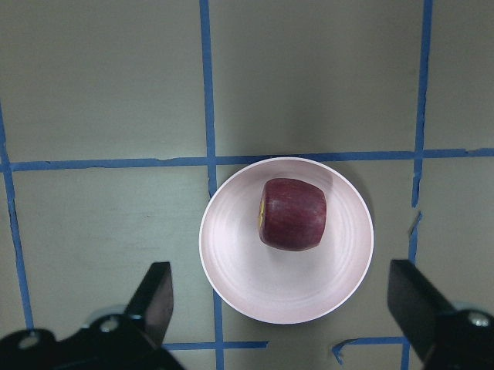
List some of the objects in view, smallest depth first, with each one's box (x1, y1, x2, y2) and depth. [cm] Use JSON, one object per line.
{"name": "red apple", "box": [259, 178, 327, 251], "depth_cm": 34.9}
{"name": "pink plate", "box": [199, 157, 374, 324], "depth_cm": 43.8}

